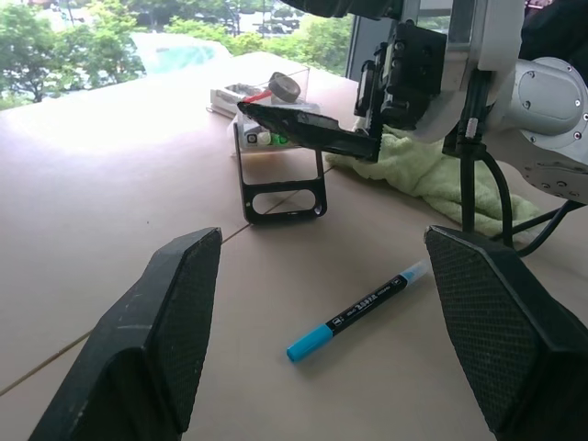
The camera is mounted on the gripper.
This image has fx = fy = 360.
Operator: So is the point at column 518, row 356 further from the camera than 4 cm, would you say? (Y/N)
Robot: Y
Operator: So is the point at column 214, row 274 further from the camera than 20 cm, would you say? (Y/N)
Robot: N
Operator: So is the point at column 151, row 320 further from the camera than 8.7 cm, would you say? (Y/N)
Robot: N
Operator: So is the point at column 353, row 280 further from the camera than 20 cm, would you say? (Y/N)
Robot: Y
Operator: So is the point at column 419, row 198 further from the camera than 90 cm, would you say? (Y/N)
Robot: N
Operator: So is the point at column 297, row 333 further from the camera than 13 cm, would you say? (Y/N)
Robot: Y
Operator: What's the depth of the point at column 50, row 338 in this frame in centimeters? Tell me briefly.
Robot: Looks like 22.3 cm.
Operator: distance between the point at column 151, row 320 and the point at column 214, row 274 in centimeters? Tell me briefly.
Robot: About 3.1 cm, straight-line.
